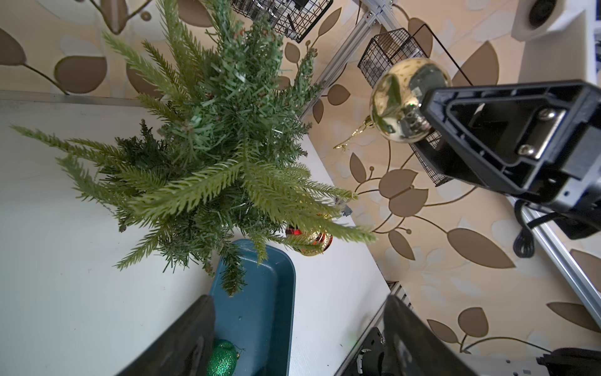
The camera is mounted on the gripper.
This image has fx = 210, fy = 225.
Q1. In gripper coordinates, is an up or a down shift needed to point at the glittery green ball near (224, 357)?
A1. down

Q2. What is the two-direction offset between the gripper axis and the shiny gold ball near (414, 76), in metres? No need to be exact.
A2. 0.09 metres right, 0.09 metres up

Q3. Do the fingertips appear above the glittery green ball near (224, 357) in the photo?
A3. yes

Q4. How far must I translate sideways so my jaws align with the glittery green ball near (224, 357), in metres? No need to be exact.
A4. 0.12 metres left

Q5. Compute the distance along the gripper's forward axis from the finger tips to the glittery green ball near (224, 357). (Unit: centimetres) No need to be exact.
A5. 12 centimetres

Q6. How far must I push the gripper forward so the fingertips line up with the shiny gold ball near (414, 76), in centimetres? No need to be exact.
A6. 11 centimetres

